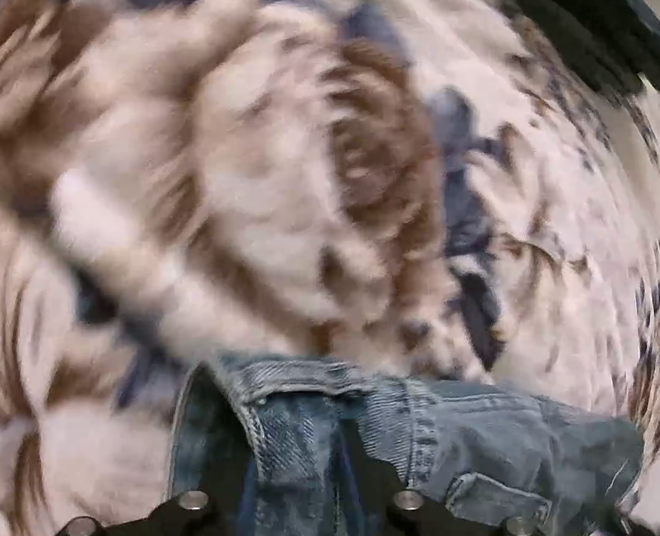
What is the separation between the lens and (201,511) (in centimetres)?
6.3

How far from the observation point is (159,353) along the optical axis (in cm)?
11.7

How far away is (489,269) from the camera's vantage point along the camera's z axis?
18.8 centimetres

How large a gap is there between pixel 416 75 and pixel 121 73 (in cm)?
14.9

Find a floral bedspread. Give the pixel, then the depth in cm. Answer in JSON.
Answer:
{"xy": [173, 192], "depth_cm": 11.9}

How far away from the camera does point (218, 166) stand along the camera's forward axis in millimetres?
126

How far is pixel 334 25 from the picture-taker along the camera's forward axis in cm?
16.2

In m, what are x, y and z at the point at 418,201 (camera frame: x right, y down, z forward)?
(0.042, -0.032, 0.172)

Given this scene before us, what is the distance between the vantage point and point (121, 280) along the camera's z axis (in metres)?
0.108

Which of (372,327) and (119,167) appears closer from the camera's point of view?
(119,167)

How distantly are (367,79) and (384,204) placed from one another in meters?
0.066

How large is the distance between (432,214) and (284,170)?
7.6cm

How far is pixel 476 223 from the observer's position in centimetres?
18.7

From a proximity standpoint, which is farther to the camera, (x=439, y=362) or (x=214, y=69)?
(x=439, y=362)

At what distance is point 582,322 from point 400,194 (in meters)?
0.176

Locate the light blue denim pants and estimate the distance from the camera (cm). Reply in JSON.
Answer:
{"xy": [446, 453], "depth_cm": 14.0}

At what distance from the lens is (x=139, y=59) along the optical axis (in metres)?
0.116

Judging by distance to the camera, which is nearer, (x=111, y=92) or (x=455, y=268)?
(x=111, y=92)

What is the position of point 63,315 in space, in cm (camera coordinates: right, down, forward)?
(-8.9, 1.3, 10.2)
